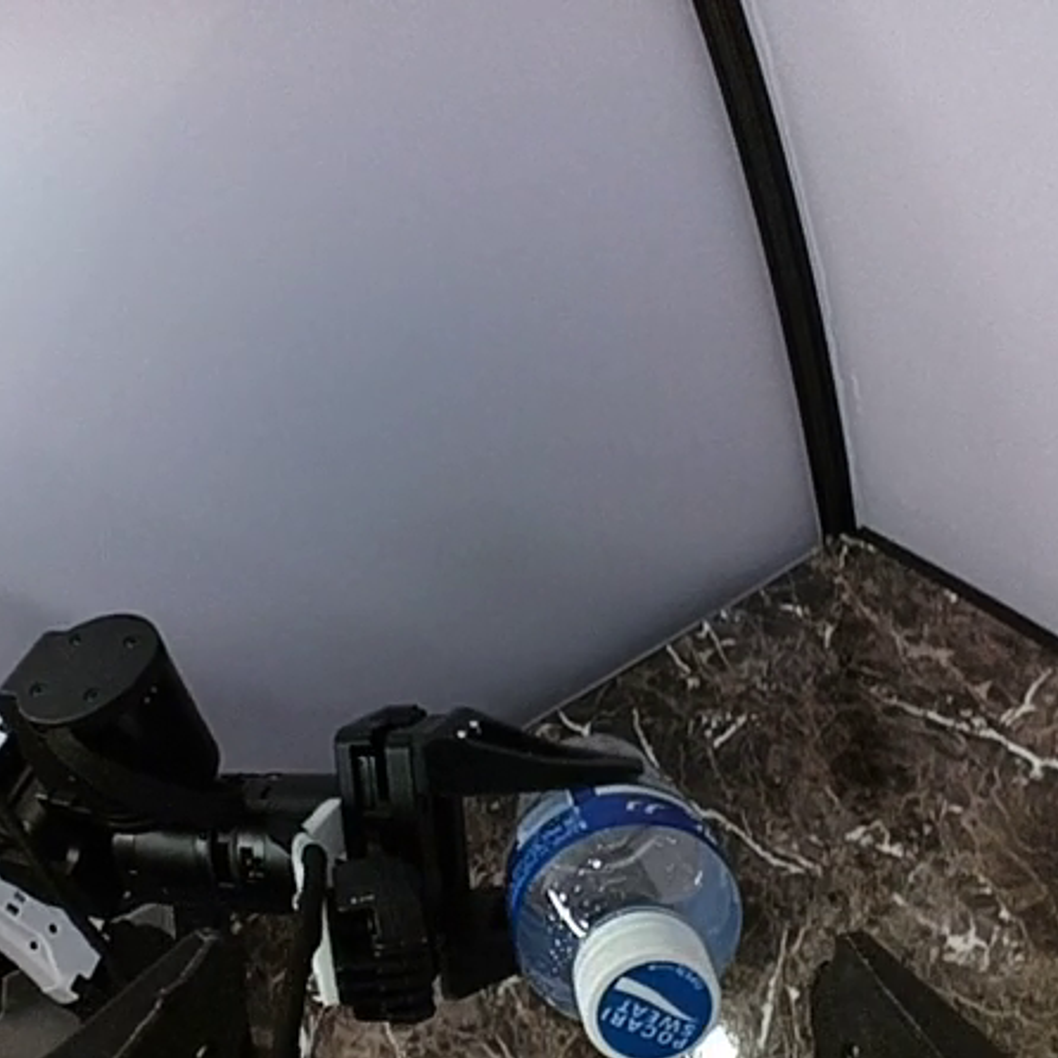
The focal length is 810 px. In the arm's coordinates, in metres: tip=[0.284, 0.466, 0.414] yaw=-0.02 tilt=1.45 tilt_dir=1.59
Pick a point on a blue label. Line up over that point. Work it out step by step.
Blue label: pixel (658, 1006)
Where the gripper would land: below the picture
Error right in the picture ~ 0.004 m
Error up in the picture ~ 0.027 m
Picture right, in the arm's axes = (cos(yaw), sin(yaw)) = (cos(-0.02), sin(-0.02)) = (1.000, -0.020)
Picture up, in the arm's axes = (-sin(yaw), cos(yaw)) = (0.020, 1.000)
Move = error right * picture right + error up * picture up = 0.004 * (1.000, -0.020) + 0.027 * (0.020, 1.000) = (0.005, 0.027) m
New position = tip + move = (0.284, 0.466) + (0.005, 0.027) = (0.289, 0.493) m
Length of the move = sqrt(0.005**2 + 0.027**2) = 0.027 m
Lined up before the move (within 0.02 m)? 0.027 >= 0.02, so no
